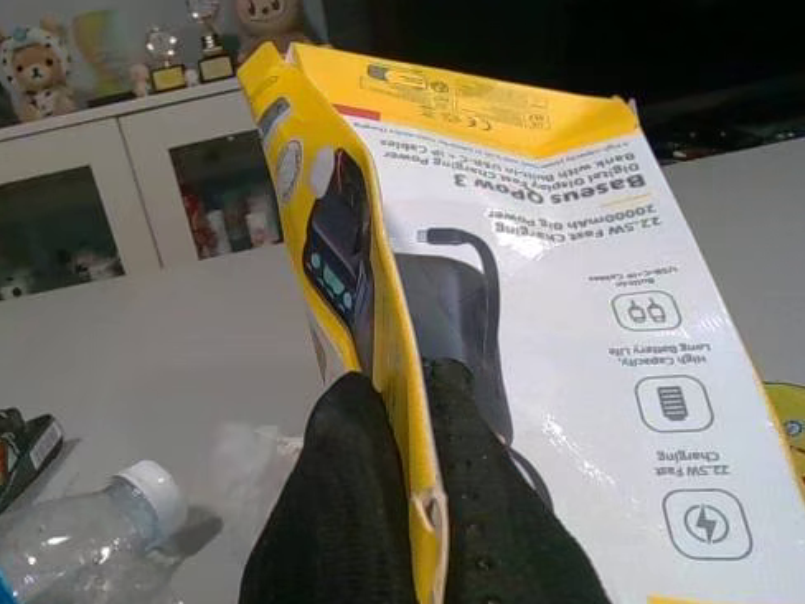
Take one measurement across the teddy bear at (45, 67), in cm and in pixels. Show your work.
Physical span ~ 12.0 cm
Edge pixels: (6, 76), (70, 62)
Span in pixels = sqrt((70 - 6)**2 + (76 - 62)**2) = 66 px
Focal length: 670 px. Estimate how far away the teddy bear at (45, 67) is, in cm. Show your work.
Distance from the camera = focal length * physical span / span in pixels = 670 * 12.0 / 66 = 121.8 cm
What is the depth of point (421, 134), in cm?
16.8
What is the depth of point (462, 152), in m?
0.167
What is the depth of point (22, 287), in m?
1.166
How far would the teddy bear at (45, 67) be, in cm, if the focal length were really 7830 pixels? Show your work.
Distance from the camera = focal length * physical span / span in pixels = 7830 * 12.0 / 66 = 1423.6 cm
